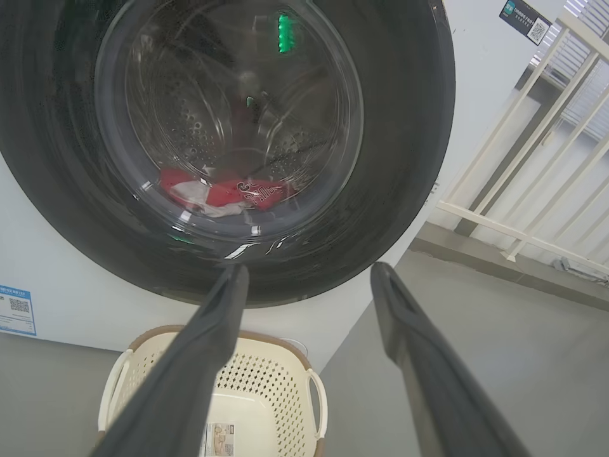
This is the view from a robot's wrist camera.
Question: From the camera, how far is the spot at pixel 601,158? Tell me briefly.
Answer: Roughly 1169 mm from the viewpoint.

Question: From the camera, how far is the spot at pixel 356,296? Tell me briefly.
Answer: Roughly 507 mm from the viewpoint.

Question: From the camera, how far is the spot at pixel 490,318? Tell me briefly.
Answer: Roughly 1085 mm from the viewpoint.

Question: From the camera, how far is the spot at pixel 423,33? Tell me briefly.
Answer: Roughly 275 mm from the viewpoint.

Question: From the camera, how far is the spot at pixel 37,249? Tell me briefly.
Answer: Roughly 396 mm from the viewpoint.

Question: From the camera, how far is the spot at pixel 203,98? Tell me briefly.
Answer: Roughly 397 mm from the viewpoint.

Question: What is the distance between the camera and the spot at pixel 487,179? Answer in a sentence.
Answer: It's 1281 mm away.

